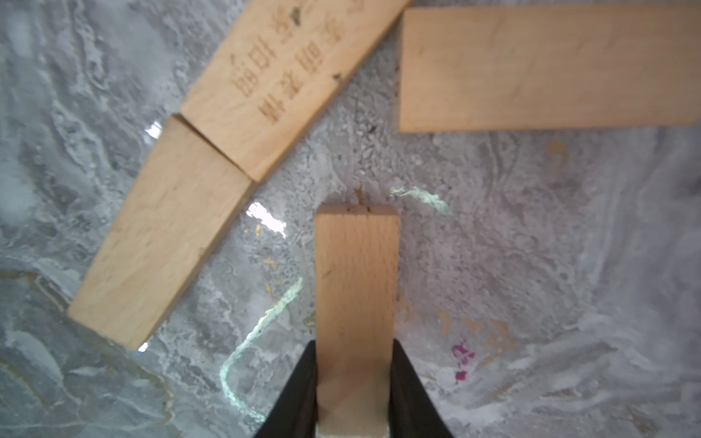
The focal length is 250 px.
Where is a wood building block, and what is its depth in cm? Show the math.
Pixel: (359, 412)
Edges: (316, 319), (393, 321)
Span in pixels = sqrt((393 - 316)**2 + (321 - 319)**2) = 77 px
Real span ~ 2.4 cm
Depth = focal length * real span / span in pixels = 250 * 2.4 / 77 = 7.8 cm
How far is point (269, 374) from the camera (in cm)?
10.9
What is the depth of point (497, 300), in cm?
9.6
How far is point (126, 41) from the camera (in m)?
0.07
